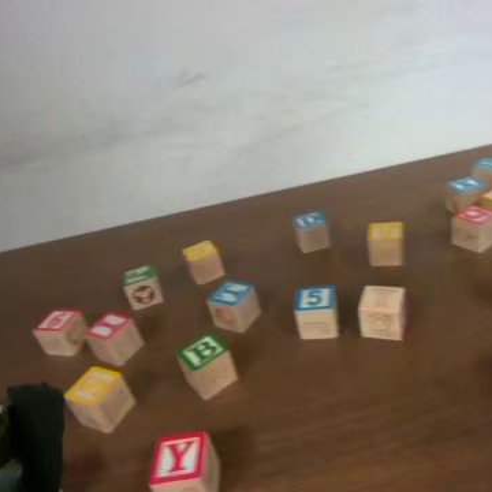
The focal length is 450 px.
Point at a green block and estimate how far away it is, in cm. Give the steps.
Location: (207, 349)
Edge pixels: (185, 363), (221, 339)
Apparent size = √((221 − 185)² + (363 − 339)²) = 43 px
Real size ≈ 3.0 cm
Distance from the camera = focal length × real size ÷ apparent size = 450 × 3.0 ÷ 43 = 31.4 cm
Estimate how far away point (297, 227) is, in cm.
46.1
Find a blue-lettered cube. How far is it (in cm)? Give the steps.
Location: (316, 298)
Edge pixels: (313, 287), (317, 338)
Apparent size = √((317 − 313)² + (338 − 287)²) = 51 px
Real size ≈ 4.0 cm
Distance from the camera = focal length × real size ÷ apparent size = 450 × 4.0 ÷ 51 = 35.3 cm
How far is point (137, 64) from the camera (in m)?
0.528
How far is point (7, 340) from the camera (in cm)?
43.7
